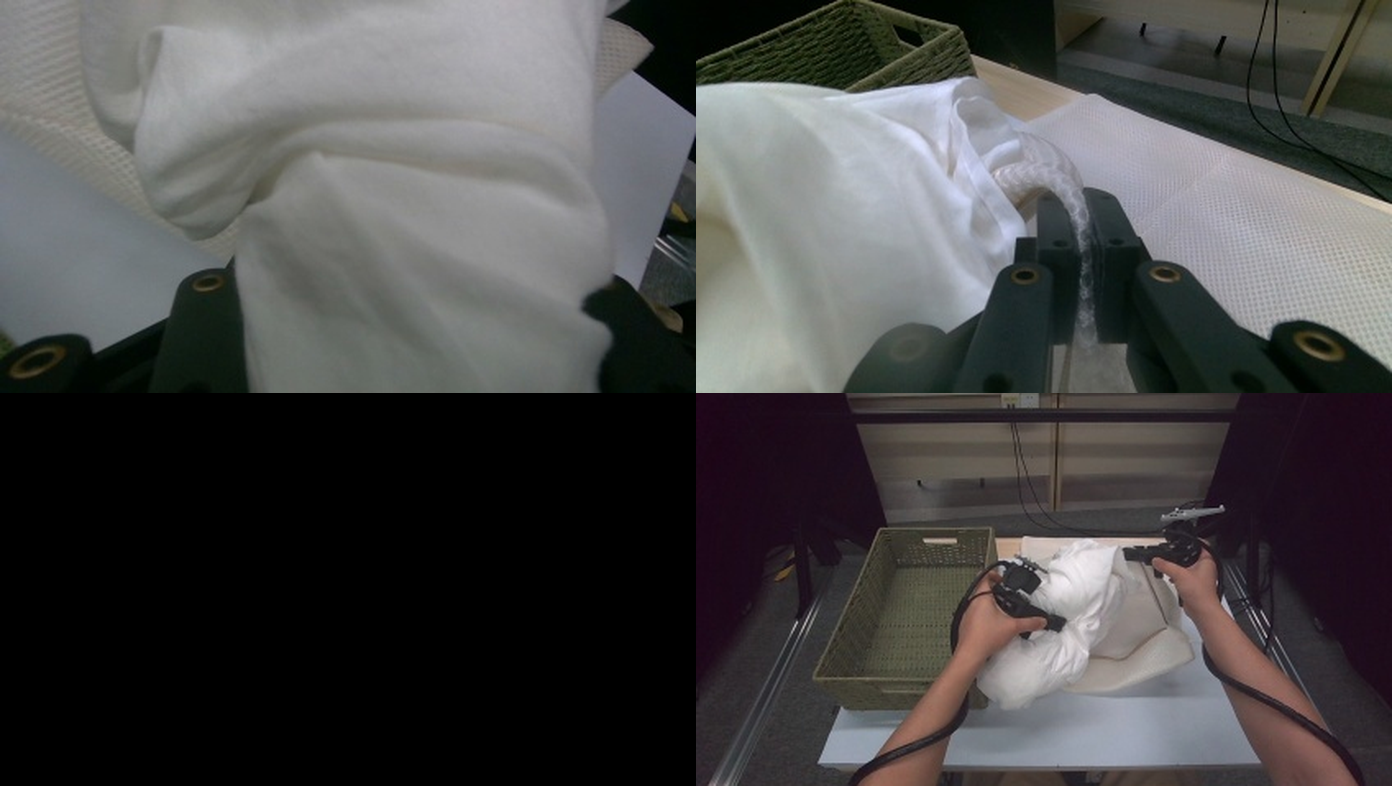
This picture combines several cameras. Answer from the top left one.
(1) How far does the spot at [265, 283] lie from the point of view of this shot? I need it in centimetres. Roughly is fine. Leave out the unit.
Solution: 7
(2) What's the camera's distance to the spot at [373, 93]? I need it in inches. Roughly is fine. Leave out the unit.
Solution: 3
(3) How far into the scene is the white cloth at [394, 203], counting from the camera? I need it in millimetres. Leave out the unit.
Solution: 66
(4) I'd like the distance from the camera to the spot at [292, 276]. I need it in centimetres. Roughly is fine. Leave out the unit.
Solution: 7
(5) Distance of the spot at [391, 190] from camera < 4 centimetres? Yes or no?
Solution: No
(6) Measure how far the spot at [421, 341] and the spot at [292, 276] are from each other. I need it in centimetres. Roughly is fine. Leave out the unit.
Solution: 3
